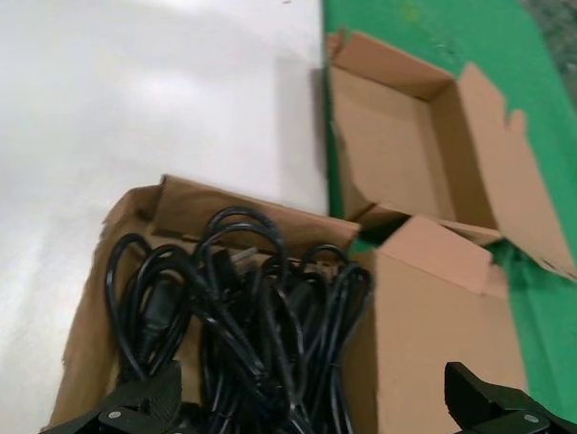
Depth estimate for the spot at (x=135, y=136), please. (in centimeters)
Approximately 34.8 centimeters.
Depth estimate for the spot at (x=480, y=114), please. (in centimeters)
That's 53.9 centimeters.
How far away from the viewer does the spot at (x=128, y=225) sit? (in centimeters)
Estimated at 28.6 centimeters.
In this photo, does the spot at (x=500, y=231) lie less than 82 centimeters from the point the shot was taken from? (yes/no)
yes
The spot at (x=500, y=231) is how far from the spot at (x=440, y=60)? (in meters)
0.352 meters
